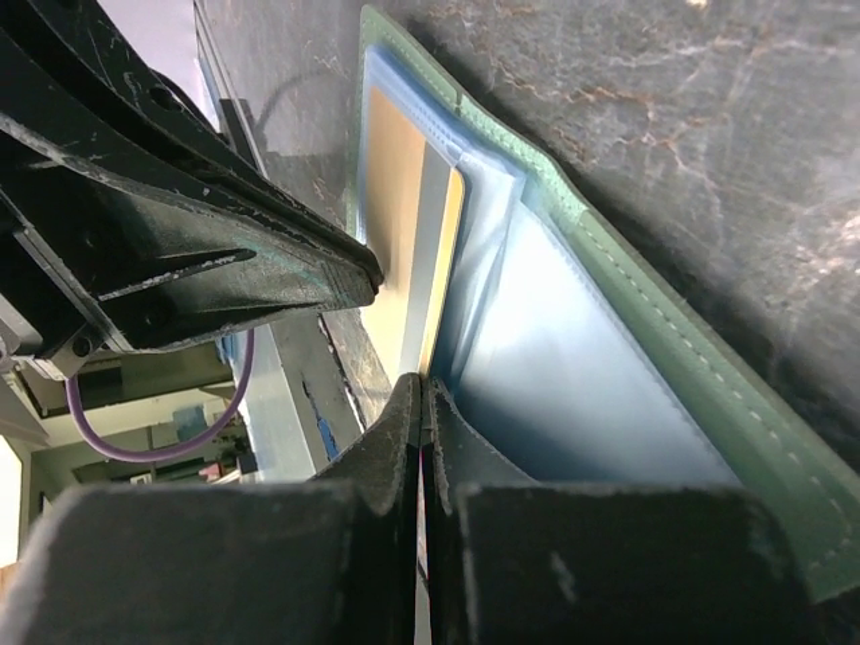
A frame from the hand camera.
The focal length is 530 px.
From the end effector fingertips to the tan-gold credit card it is fifty-four millimetres.
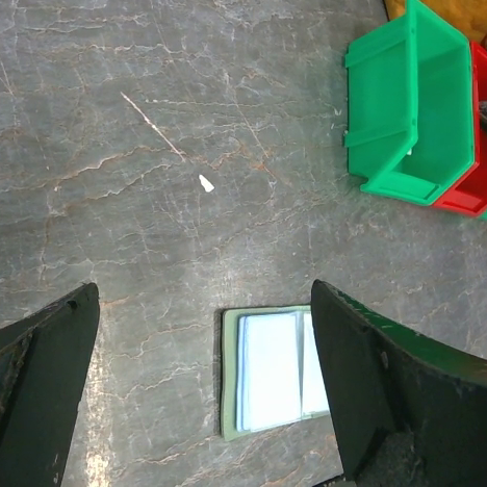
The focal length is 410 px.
From the end effector fingertips to the green bin at x=409, y=137 it is three hundred five millimetres.
